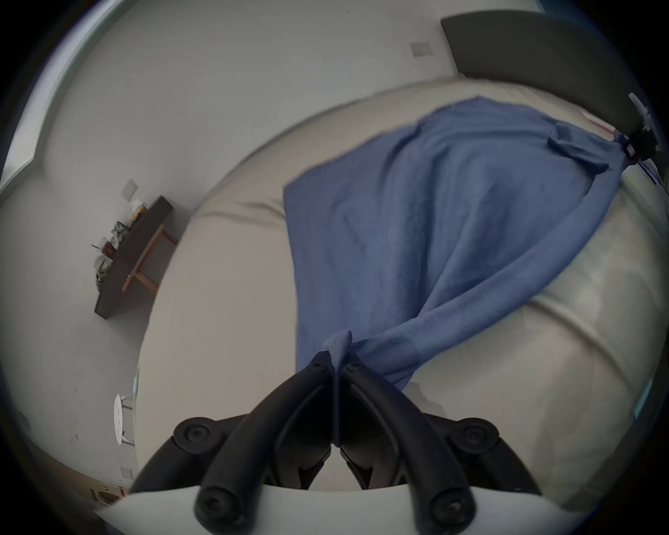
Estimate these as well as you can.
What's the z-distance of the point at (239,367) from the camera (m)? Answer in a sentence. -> The point at (239,367) sits 0.208 m from the camera.
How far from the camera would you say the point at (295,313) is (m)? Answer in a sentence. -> The point at (295,313) sits 0.219 m from the camera.
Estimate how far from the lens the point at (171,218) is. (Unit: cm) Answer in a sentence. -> The camera sees the point at (171,218) at a depth of 110.0 cm.
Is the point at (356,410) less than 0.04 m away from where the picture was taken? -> no
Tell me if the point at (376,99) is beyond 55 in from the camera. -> no
